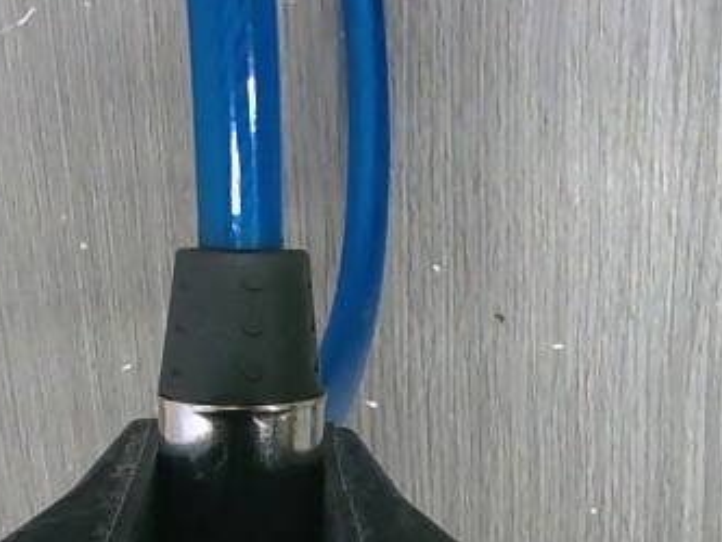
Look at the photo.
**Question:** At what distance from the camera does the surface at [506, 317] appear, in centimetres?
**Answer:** 27.4 cm

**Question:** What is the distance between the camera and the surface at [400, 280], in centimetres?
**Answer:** 27.6 cm

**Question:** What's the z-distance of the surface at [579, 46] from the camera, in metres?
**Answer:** 0.259 m

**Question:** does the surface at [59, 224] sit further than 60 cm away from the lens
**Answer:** no

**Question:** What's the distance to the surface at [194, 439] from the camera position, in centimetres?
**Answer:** 11.5 cm

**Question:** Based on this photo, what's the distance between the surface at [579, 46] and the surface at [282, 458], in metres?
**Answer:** 0.184 m

